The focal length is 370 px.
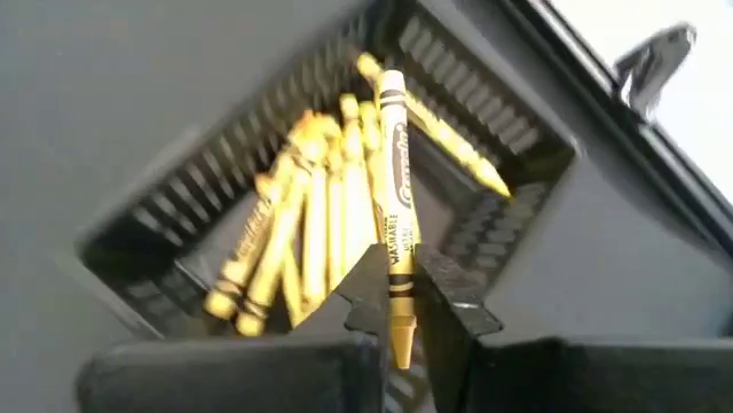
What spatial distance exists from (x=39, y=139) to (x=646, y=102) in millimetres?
301

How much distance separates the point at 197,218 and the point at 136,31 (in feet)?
0.327

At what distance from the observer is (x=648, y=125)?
219 millimetres

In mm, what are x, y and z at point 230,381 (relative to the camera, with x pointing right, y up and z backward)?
(-13, -17, -35)

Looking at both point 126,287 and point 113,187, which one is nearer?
point 126,287

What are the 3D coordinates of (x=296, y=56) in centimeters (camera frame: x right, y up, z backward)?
(-2.4, 5.1, -12.9)

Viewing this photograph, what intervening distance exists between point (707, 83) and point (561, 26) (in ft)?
0.447

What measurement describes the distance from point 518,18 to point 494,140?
102mm

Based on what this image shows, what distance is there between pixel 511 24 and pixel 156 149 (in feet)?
0.702

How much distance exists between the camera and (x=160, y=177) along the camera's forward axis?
112 mm

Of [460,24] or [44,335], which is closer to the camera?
[44,335]

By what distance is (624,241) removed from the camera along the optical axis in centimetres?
21.5

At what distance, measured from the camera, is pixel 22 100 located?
15.3 centimetres

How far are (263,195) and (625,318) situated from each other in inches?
7.93

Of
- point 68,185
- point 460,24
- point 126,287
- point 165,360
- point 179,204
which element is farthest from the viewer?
point 460,24

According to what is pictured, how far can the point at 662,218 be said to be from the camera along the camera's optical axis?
226 mm

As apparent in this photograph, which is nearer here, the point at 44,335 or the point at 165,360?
the point at 165,360

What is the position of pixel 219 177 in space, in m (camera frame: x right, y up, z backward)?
(-0.054, 0.010, -0.137)

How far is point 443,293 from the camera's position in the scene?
0.078 meters

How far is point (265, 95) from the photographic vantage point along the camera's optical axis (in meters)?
0.129

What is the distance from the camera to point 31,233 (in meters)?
0.143

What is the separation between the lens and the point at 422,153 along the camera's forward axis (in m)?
0.192

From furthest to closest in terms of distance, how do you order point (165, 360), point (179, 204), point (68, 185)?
point (68, 185) → point (179, 204) → point (165, 360)
